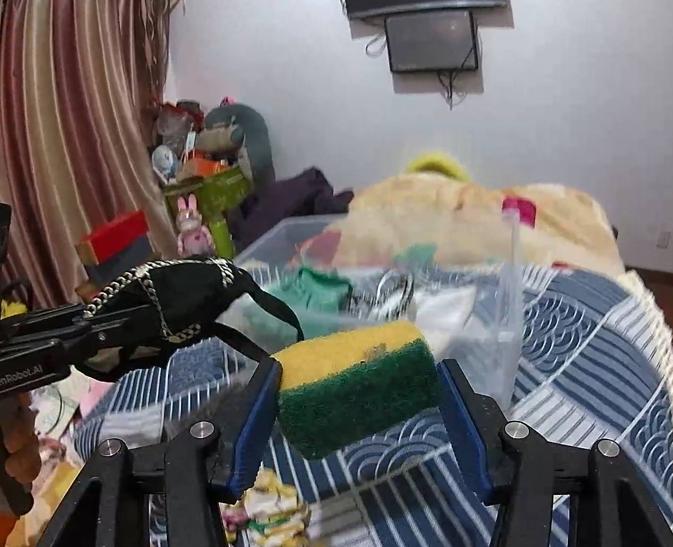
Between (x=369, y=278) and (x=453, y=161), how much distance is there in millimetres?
1310

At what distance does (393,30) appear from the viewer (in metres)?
1.159

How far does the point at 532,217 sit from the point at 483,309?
509 millimetres

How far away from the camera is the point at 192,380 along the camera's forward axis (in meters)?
0.288

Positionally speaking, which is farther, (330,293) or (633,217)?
(633,217)

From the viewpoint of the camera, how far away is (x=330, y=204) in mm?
821

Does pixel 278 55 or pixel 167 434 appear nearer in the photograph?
pixel 167 434

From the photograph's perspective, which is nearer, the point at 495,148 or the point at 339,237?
the point at 339,237

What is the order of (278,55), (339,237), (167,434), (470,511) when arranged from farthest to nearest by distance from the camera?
1. (278,55)
2. (339,237)
3. (167,434)
4. (470,511)

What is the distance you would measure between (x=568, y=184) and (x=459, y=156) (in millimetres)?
555

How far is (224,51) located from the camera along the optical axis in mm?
1592

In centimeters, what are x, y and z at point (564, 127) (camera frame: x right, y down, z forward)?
(100.6, -67.3, 110.4)

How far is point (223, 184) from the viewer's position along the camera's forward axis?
1595 mm

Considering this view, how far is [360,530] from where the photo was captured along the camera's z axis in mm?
138

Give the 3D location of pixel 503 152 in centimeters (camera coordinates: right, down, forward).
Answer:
(75.9, -57.0, 130.7)

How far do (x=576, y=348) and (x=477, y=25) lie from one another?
4.904 feet

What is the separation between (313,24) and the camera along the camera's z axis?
1334 millimetres

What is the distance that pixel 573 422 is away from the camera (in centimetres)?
15.0

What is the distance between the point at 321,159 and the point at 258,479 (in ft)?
5.687

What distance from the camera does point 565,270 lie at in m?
0.270

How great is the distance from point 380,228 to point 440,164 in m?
1.296

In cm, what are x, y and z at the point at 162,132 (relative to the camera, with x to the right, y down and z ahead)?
(-112.1, -90.8, 176.2)

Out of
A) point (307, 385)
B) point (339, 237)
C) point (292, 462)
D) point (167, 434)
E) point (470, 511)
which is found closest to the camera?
point (307, 385)
